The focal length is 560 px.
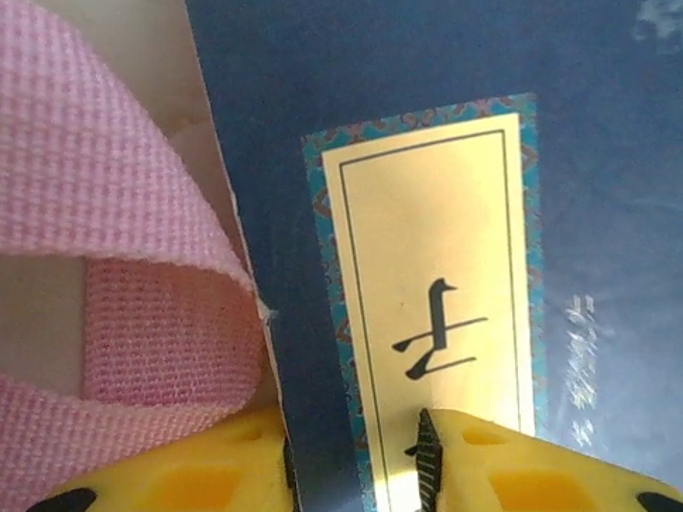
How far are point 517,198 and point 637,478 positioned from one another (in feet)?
0.148

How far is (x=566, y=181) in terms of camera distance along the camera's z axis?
0.097 metres

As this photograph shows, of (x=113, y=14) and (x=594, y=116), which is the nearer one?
(x=113, y=14)

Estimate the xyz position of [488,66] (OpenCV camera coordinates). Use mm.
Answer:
(24, -31, 88)

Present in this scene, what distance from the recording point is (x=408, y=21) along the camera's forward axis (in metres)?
0.083

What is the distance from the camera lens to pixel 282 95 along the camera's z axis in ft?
0.260

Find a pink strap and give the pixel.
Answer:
(47, 171)

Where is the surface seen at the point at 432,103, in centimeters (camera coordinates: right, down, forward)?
(1.4, -2.4, 8.6)

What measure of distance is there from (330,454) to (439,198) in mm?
44

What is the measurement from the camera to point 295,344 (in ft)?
0.274

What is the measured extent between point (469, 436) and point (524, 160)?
4.5 centimetres

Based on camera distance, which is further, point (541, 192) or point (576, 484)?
point (541, 192)

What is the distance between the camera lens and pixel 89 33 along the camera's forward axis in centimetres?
6.8

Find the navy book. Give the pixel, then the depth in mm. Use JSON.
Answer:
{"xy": [624, 100], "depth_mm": 98}

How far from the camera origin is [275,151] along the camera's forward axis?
3.11 inches

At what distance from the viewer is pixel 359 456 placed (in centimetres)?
8.9

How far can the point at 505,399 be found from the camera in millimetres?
97
